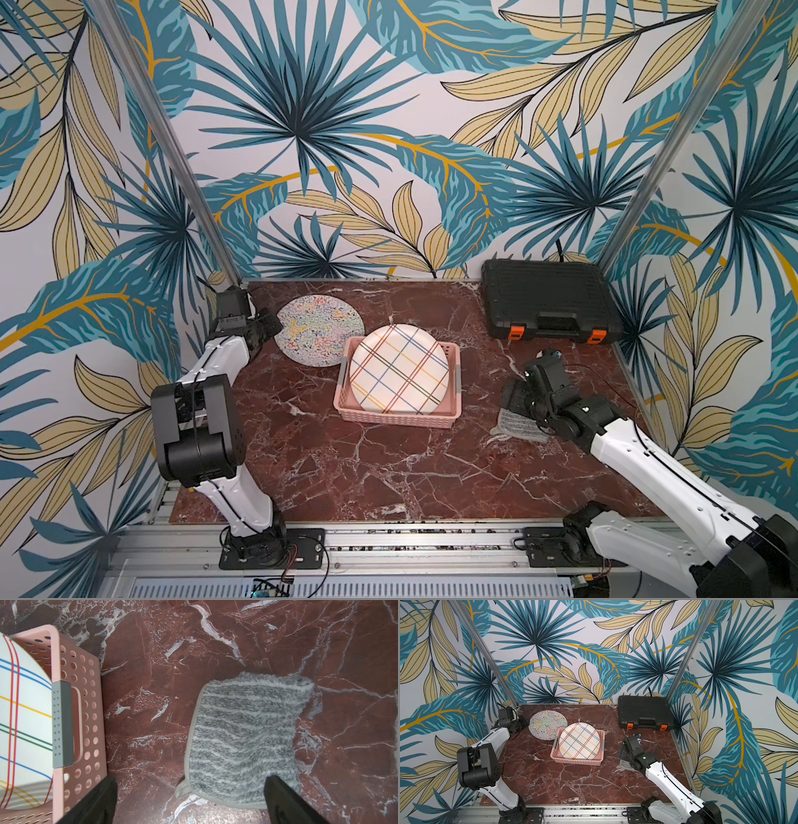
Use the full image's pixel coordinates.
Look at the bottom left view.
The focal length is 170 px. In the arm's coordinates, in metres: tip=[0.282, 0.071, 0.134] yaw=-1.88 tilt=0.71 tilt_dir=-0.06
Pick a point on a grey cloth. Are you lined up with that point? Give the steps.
Grey cloth: pixel (245, 737)
Spot straight below the gripper: (209, 755)
Error right in the picture ≈ 0.039 m
Error up in the picture ≈ 0.021 m
Picture right, in the arm's axes = (cos(yaw), sin(yaw)) = (cos(-1.88), sin(-1.88)) = (-0.304, -0.953)
Picture up, in the arm's axes = (-sin(yaw), cos(yaw)) = (0.953, -0.304)
Move = error right × picture right + error up × picture up = 0.039 × (-0.304, -0.953) + 0.021 × (0.953, -0.304) = (0.008, -0.044) m
Goal = tip + move = (0.282, 0.071) + (0.008, -0.044) = (0.290, 0.027) m
Length of the move = √(0.008² + (-0.044)²) = 0.045 m
Lined up (within 0.02 m)? 0.045 ≥ 0.02, so no
